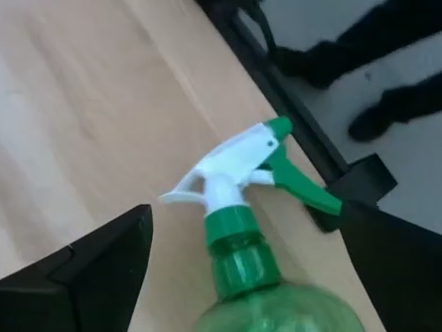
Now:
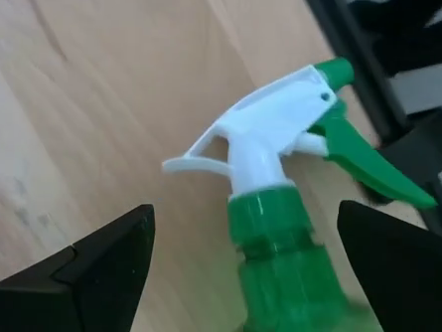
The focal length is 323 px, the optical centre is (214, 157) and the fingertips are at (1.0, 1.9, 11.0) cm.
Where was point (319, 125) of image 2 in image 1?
[266, 163]
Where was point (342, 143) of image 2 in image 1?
[284, 175]
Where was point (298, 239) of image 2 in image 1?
[250, 239]
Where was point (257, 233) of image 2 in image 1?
[221, 236]
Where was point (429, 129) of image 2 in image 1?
[364, 169]
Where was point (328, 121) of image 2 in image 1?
[273, 160]
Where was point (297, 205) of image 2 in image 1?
[249, 217]
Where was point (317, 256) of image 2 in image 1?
[264, 251]
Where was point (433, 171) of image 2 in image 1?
[370, 201]
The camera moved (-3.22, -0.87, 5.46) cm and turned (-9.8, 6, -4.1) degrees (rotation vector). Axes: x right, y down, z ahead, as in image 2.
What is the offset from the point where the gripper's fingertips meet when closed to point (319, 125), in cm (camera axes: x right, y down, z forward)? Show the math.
In image 1: (266, 163)
Lens distortion: small
With the camera's turn undone = (266, 163) rotated by (9.8, -6, 4.1) degrees = (233, 110)
Parallax in x = 233 - 319 = -86 px
Pixels from centre = 233 - 214 = 19 px
Depth = (focal length * move right - pixels from centre * move ahead) / parallax = (323 * (-3.22) - 19 * 5.46) / (-86) = (-1040.06 - 103.74) / (-86) = -1143.8 / (-86) = 13.3 cm
Right of the camera = (x - centre x) * depth / focal length = (319 - 214) * 13.3 / 323 = 4.3 cm
Down from the camera = (y - centre y) * depth / focal length = (125 - 157) * 13.3 / 323 = -1.3 cm
Offset = (right, down, depth) - fingertips = (4.3, -1.3, 13.3) - (1.0, 1.9, 11.0) = (3.3, -3.2, 2.3) cm
Between the fingers? no
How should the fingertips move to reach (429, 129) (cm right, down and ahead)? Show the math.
In image 1: (364, 169)
Lens distortion: small
With the camera's turn undone = (364, 169) rotated by (9.8, -6, 4.1) degrees = (326, 123)
Parallax in x = 326 - 429 = -103 px
Pixels from centre = 326 - 214 = 112 px
Depth = (focal length * move right - pixels from centre * move ahead) / parallax = (323 * (-3.22) - 112 * 5.46) / (-103) = (-1040.06 - 611.52) / (-103) = -1651.58 / (-103) = 16.0 cm
Right of the camera: about 10.8 cm
Down from the camera: about -1.4 cm
Offset = (right, down, depth) - fingertips = (10.8, -1.4, 16.0) - (1.0, 1.9, 11.0) = (9.8, -3.3, 5.0) cm
Between the fingers? no
